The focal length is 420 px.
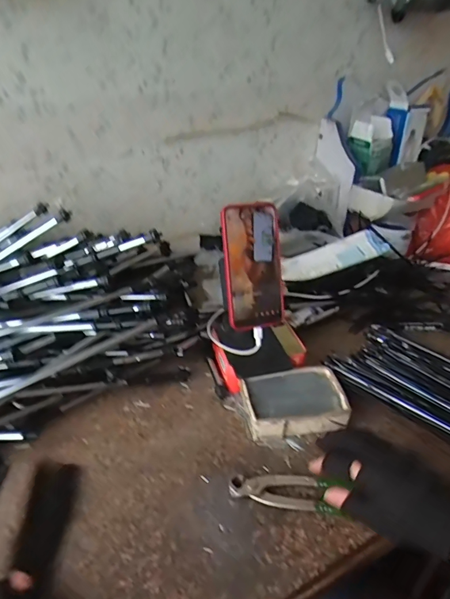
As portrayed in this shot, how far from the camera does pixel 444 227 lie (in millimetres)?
939

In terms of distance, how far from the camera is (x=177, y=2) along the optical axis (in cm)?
67.7

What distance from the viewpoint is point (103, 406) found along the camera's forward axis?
0.577m

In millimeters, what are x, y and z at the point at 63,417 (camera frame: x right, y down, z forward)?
(-218, 160, 561)

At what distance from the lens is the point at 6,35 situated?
23.57 inches

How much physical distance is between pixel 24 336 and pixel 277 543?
389 mm

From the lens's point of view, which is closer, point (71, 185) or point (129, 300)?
point (129, 300)

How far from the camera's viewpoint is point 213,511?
0.452 meters

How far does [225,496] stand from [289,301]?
0.366 meters

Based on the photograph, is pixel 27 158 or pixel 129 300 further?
pixel 27 158

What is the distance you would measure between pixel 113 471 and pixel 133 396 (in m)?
0.114

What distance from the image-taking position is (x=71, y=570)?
1.338ft

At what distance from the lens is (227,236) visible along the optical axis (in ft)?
1.771

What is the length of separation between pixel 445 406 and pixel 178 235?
596 mm

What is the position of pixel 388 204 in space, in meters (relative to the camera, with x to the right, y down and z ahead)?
(0.325, -0.190, 0.828)

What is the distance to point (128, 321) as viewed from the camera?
551mm

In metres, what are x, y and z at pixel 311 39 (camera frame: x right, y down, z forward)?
(0.170, -0.514, 0.822)

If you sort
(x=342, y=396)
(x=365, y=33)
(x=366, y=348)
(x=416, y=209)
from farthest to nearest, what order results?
(x=416, y=209), (x=365, y=33), (x=366, y=348), (x=342, y=396)

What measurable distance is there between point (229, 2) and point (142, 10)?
157 mm

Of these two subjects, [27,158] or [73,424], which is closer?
[73,424]

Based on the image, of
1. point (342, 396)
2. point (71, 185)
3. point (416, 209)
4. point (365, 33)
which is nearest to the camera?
point (342, 396)

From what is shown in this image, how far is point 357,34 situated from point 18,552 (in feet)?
3.336

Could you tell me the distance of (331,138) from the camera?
0.930 meters
